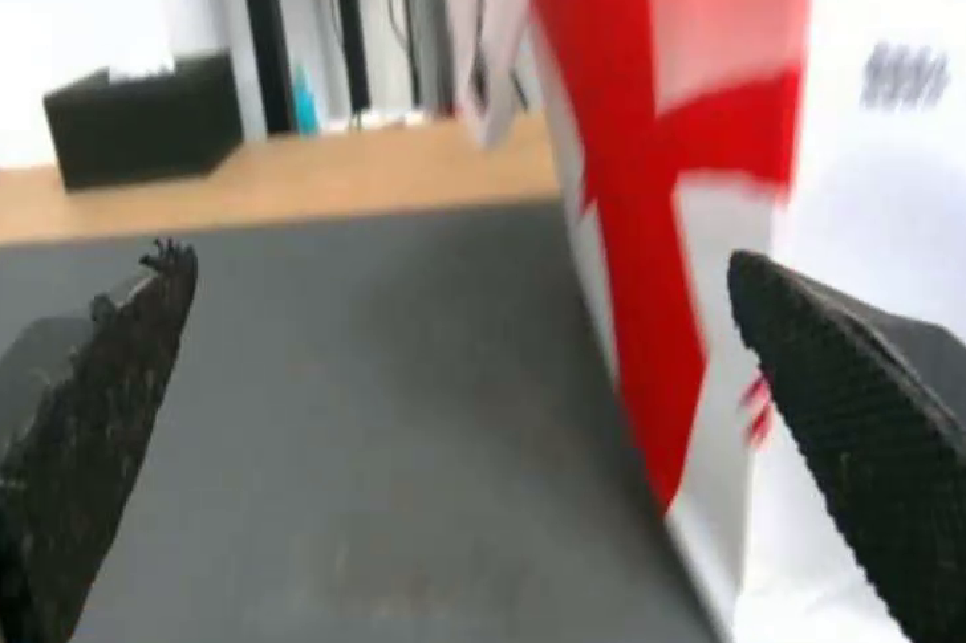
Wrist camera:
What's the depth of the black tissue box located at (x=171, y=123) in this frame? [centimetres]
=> 76.8 cm
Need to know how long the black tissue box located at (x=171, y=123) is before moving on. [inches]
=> 8.9 in
